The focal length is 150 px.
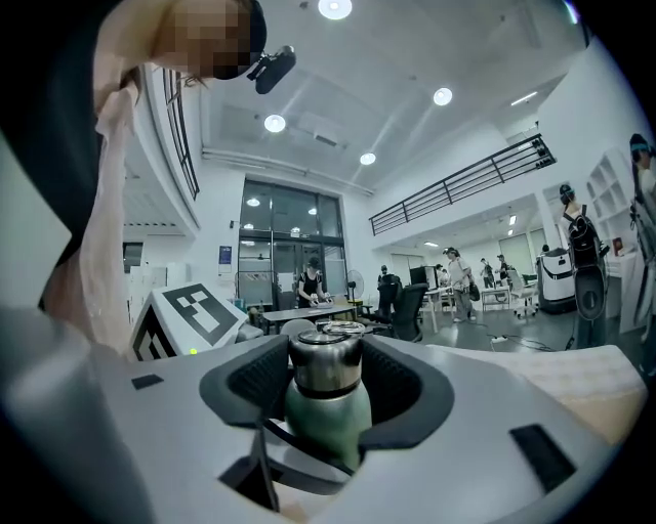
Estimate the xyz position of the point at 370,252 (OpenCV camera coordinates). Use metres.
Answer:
(1.711, -0.320, 5.784)

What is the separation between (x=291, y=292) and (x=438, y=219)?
4.642 m

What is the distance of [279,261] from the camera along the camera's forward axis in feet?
14.083

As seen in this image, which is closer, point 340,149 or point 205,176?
point 205,176

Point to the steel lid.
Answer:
(325, 359)

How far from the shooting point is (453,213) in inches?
130.79

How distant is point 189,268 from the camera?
2.811 meters

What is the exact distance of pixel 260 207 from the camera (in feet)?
14.169

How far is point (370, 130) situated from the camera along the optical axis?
362.7 cm

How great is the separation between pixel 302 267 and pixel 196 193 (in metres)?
3.579

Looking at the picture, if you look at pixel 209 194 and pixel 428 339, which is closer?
pixel 428 339

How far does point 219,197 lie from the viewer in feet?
11.394

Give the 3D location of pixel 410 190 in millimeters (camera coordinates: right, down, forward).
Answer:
(2819, -2330, 4524)

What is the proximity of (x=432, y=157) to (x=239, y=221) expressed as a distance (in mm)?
6044

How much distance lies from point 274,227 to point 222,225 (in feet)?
4.765

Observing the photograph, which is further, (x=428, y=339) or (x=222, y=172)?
(x=222, y=172)

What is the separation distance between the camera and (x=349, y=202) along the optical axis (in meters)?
5.756

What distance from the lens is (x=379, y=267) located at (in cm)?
587.9
